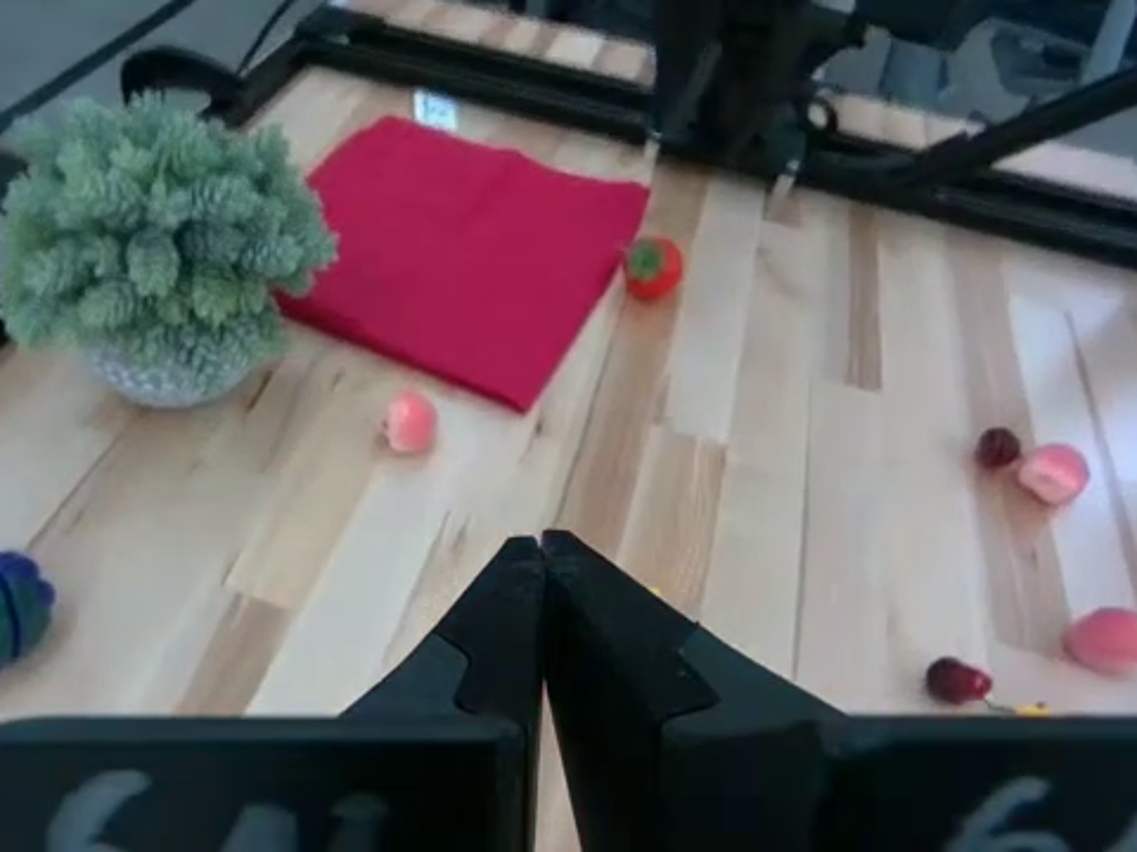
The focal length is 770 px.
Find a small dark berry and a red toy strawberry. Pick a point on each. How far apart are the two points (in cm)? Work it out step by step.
Small dark berry: pixel (996, 453), depth ≈ 43.0 cm
Red toy strawberry: pixel (654, 259), depth ≈ 49.1 cm
Gap in the image plane ≈ 21.7 cm
Depth gap = 49.1 - 43.0 = 6.1 cm
Total distance = √(gap in the image plane² + depth gap²) = √(21.7² + 6.1²) = 22.5 cm
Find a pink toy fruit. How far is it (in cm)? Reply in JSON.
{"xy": [1112, 642], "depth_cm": 35.1}
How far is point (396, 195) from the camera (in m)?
0.55
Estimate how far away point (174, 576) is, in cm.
35.1
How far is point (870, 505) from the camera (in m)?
0.41
